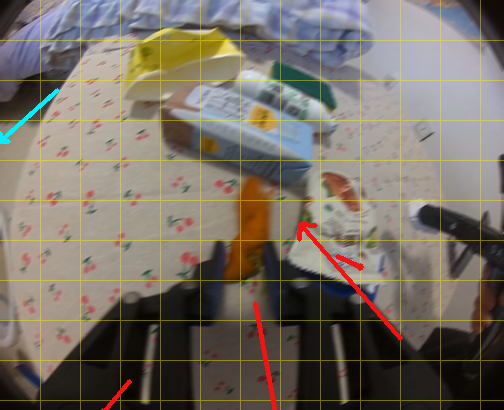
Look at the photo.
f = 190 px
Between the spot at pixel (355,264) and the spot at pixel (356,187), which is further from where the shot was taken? spot at pixel (356,187)
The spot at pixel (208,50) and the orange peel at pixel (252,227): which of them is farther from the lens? spot at pixel (208,50)
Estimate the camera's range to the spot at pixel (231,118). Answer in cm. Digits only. 13.0
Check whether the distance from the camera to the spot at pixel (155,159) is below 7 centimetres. no
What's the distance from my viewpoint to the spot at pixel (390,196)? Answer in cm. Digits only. 21.1
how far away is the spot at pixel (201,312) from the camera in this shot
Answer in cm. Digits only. 6.6
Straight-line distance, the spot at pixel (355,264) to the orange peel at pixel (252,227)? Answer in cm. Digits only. 7.6
